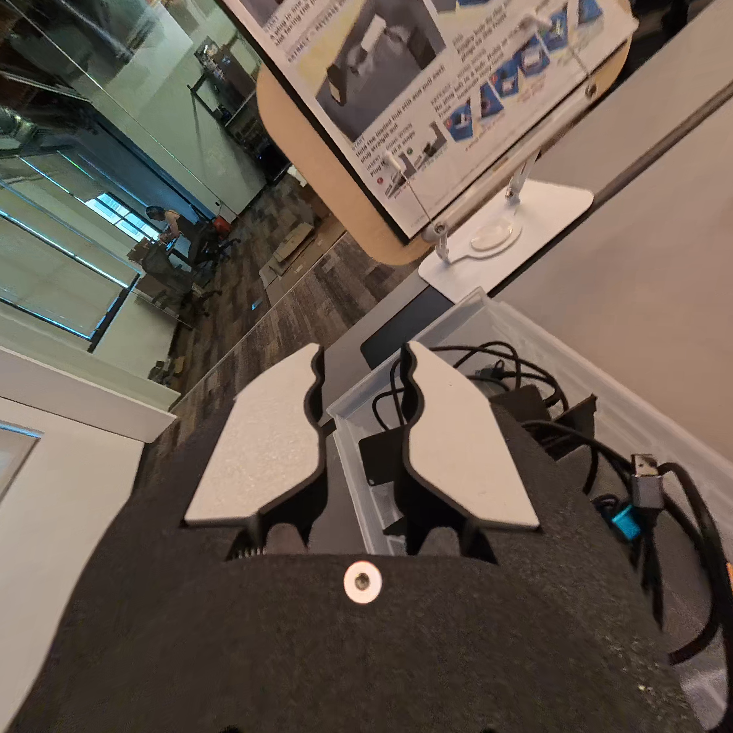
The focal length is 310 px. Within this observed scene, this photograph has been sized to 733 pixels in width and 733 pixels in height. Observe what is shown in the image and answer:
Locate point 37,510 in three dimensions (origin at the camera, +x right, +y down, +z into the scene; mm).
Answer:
(-2168, 950, 2028)

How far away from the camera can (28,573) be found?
1.805 meters

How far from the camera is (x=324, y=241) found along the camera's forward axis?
9.536 ft

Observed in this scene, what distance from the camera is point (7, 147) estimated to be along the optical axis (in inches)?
176.08

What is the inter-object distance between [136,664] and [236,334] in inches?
131.63

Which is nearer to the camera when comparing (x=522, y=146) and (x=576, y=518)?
(x=576, y=518)

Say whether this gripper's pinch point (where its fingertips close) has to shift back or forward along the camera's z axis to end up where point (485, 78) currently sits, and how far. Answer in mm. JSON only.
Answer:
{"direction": "forward", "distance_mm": 162}

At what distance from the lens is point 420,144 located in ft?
1.054

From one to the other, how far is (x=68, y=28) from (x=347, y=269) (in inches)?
217.38

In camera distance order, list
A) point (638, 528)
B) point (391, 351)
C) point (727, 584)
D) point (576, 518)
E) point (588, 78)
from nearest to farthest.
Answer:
point (576, 518), point (727, 584), point (638, 528), point (588, 78), point (391, 351)

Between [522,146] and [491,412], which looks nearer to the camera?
[491,412]

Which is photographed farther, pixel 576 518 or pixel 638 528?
pixel 638 528

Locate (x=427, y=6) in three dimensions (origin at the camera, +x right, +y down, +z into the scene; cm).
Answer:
(5.6, -33.1, 28.2)

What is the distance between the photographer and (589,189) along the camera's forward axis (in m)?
0.423

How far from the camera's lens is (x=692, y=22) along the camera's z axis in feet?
1.534

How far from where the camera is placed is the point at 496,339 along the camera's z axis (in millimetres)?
346

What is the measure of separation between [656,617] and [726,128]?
0.509m

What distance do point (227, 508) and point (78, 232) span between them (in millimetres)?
6419

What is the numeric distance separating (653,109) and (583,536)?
644 mm

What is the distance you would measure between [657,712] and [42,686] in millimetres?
83

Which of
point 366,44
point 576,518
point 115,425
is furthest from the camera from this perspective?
point 115,425

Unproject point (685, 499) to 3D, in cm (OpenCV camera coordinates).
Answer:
(23.1, 9.6, 22.3)

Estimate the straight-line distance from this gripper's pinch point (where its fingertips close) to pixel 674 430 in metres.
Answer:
0.180

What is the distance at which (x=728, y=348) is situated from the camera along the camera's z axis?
252 mm

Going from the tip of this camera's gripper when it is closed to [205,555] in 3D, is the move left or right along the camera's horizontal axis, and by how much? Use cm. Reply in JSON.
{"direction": "left", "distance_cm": 2.8}

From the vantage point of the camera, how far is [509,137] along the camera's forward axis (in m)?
0.321

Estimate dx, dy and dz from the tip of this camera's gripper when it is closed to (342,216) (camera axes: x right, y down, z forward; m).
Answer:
(-0.026, -0.159, 0.198)
